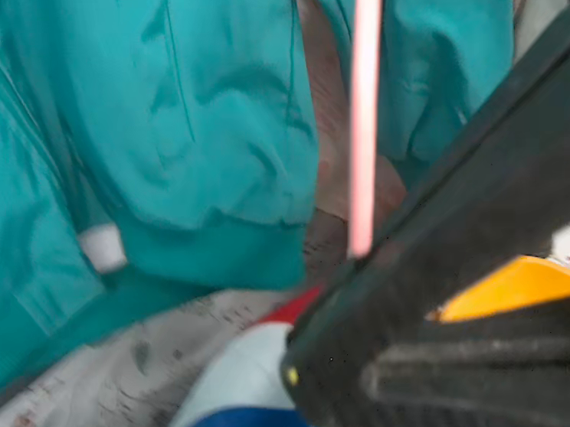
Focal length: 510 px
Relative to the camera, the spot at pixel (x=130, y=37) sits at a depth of 24 centimeters.
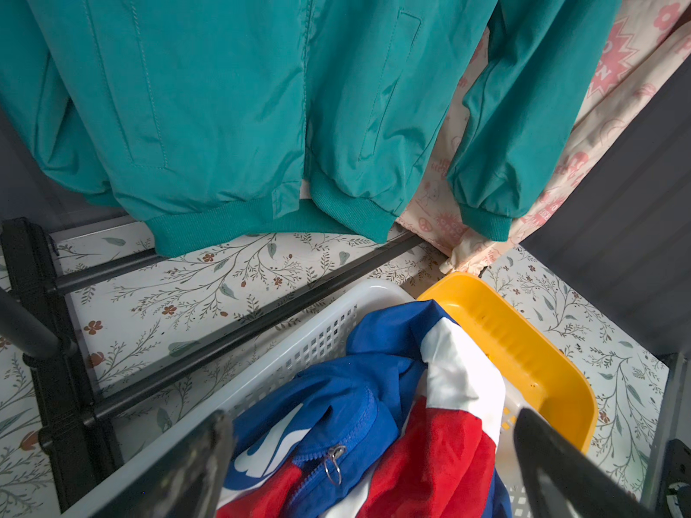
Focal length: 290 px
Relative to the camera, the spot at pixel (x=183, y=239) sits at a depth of 27 centimeters.
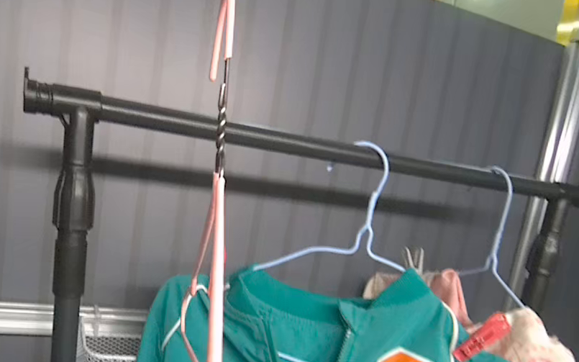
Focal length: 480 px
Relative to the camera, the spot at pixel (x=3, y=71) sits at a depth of 52 centimeters.
